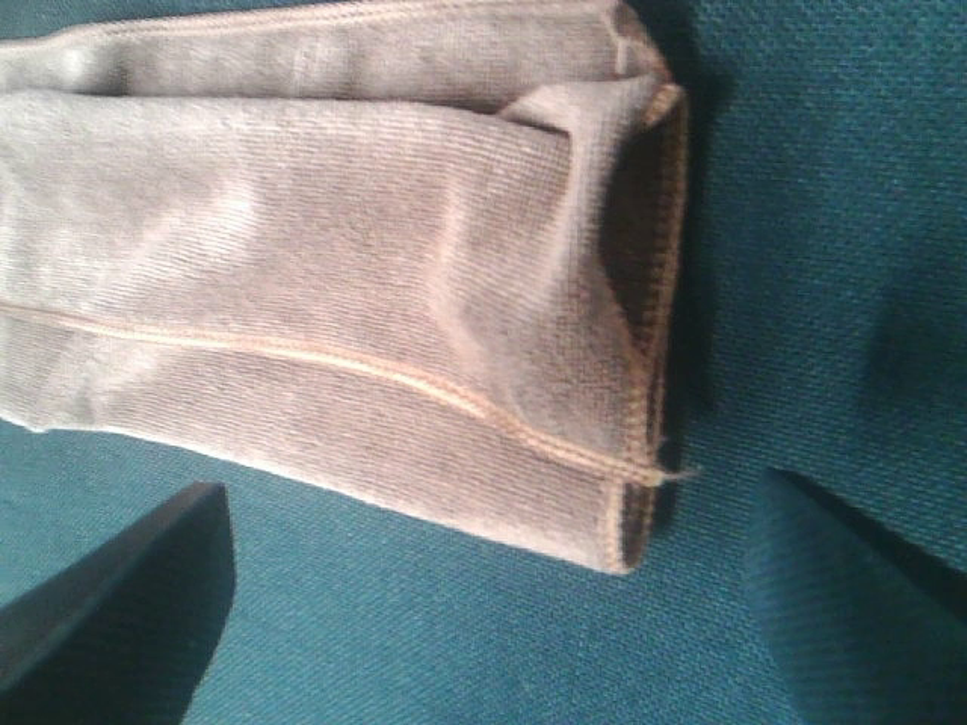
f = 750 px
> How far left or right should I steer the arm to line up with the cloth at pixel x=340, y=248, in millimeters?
Left: 35 millimeters
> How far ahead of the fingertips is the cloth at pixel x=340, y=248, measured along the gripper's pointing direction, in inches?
3.4 inches
